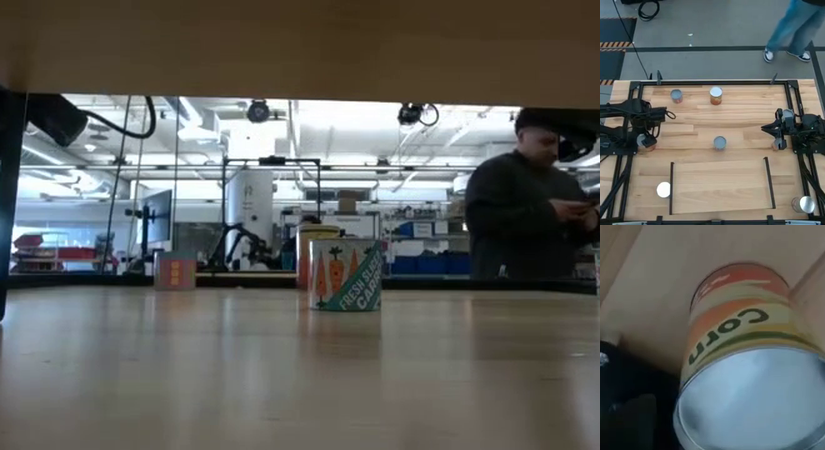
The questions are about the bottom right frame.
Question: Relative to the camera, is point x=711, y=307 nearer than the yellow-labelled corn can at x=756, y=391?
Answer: Nope.

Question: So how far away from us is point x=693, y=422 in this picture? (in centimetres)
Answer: 11 centimetres.

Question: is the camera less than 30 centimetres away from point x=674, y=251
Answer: Yep.

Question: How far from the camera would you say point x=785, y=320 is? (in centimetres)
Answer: 11 centimetres.

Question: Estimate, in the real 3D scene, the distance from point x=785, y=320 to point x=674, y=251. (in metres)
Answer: 0.09 metres.

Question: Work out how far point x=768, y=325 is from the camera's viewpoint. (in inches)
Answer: 4 inches.

